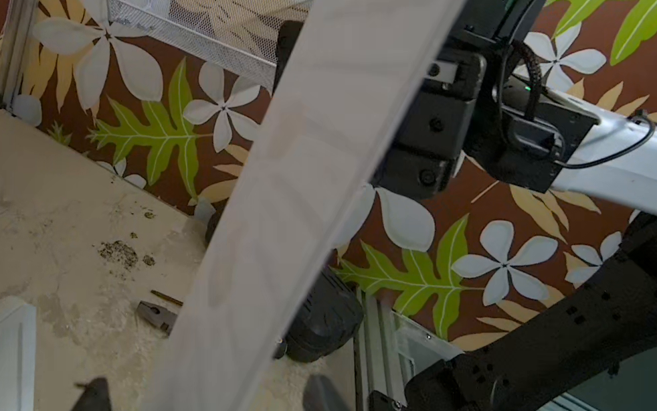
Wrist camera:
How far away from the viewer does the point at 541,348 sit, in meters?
0.523 meters

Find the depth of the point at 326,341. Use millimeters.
641 millimeters

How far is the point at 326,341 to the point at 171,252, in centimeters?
25.0 centimeters

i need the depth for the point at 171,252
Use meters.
0.662 meters

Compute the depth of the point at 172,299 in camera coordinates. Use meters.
0.595 meters

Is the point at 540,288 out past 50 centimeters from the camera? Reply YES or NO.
YES

